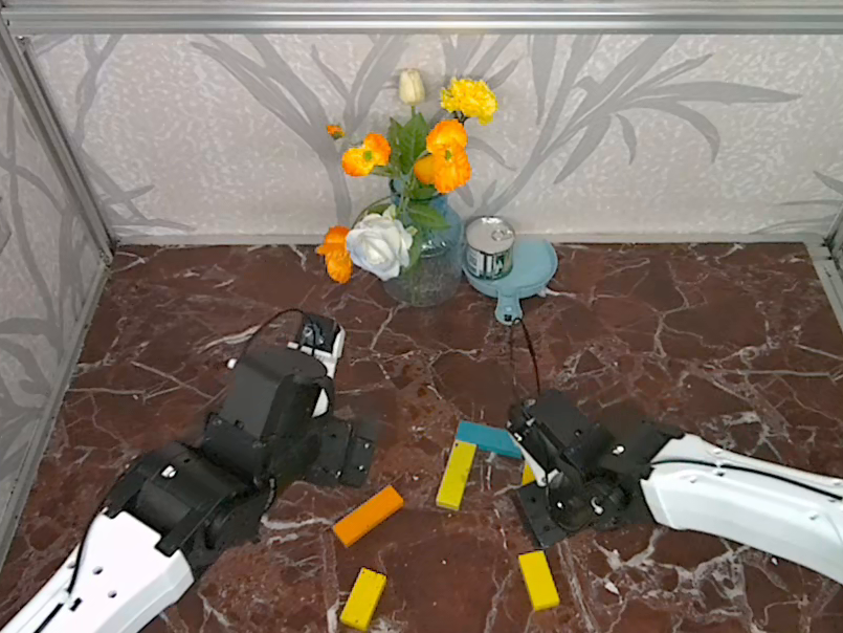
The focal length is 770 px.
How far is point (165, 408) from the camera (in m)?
1.04
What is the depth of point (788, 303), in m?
1.15
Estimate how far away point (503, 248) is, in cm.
115.2
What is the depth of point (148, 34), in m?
0.99
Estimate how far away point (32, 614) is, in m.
0.45
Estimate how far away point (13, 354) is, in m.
1.03
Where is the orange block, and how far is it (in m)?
(383, 506), 0.940 m
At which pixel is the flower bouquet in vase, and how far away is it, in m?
(411, 238), 0.848 m
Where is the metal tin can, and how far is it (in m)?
(491, 240), 1.163 m
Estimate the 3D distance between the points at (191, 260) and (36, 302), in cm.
23.0
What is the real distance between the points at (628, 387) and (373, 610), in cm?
45.3
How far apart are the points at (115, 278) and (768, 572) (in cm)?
99.8
